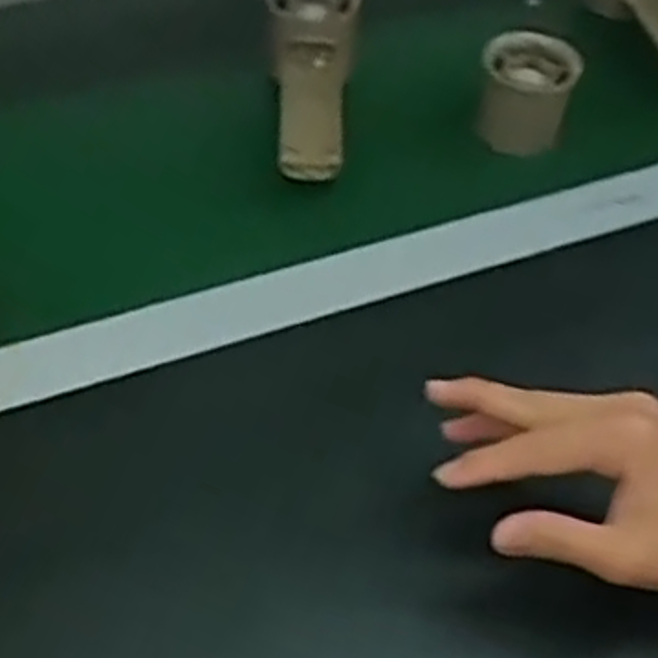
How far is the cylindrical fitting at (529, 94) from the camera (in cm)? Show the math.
Endpoints: (528, 30), (528, 157)
Actual size: about 7.7 cm
Apparent size = 157 - 30 = 127 px
Focal length: about 1130 px
Depth = focal length * actual size / apparent size = 1130 * 7.7 / 127 = 68.5 cm
